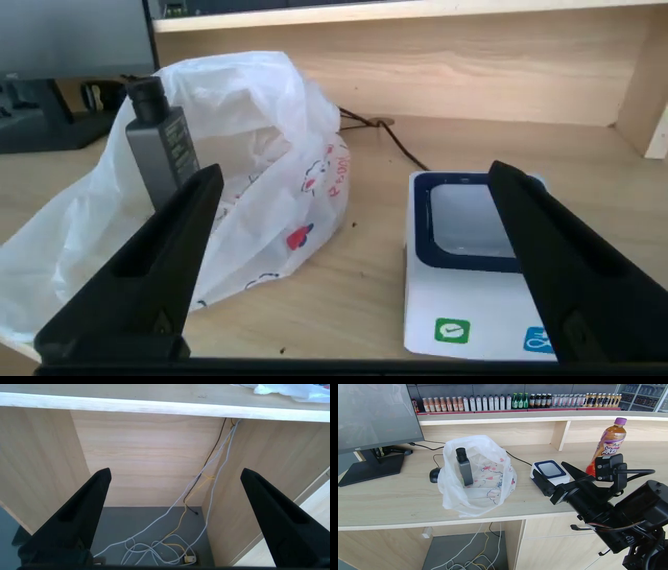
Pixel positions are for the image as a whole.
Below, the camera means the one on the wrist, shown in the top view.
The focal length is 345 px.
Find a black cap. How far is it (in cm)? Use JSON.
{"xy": [148, 99], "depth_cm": 33.5}
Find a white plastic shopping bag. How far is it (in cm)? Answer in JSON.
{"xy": [303, 199], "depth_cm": 29.8}
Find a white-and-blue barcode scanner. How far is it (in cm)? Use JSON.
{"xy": [475, 260], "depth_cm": 19.5}
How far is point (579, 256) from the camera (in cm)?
7.9
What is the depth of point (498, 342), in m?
0.193
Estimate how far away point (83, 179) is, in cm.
34.8
